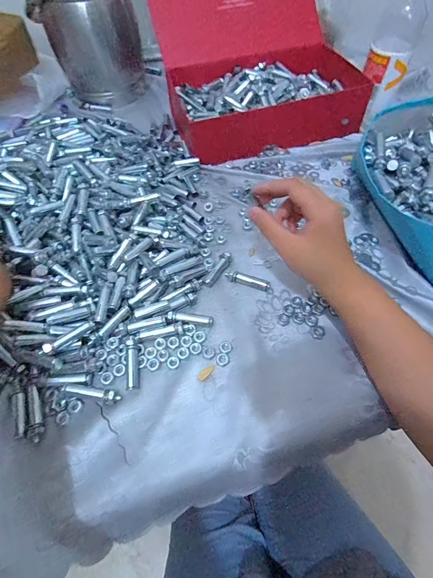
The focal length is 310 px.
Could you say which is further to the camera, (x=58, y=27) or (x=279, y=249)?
(x=58, y=27)

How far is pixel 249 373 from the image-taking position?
326mm

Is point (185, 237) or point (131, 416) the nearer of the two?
point (131, 416)

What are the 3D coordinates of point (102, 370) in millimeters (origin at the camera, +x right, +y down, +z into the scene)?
(-120, 86, 330)

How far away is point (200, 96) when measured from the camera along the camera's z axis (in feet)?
1.71

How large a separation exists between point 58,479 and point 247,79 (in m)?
0.60

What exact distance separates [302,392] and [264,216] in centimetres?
18.1

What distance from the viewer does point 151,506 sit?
0.27 metres

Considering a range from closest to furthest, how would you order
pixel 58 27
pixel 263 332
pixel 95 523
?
pixel 95 523
pixel 263 332
pixel 58 27

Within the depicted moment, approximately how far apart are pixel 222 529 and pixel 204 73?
752 mm

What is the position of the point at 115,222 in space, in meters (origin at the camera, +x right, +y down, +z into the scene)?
(-0.135, -0.088, 0.416)

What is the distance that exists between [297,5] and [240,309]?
0.57 meters

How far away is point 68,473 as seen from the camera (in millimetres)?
281

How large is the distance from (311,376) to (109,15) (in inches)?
26.17

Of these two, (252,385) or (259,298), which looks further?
(259,298)

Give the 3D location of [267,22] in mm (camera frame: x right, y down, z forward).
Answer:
(90, -472, 555)

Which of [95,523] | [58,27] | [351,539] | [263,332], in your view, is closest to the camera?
[95,523]

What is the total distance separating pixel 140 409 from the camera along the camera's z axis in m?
0.31

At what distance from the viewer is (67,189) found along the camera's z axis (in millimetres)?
436

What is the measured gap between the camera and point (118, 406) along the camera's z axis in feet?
1.01

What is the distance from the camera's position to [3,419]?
0.30m

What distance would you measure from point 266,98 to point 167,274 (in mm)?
345

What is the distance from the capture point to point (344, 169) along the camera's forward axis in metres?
0.49
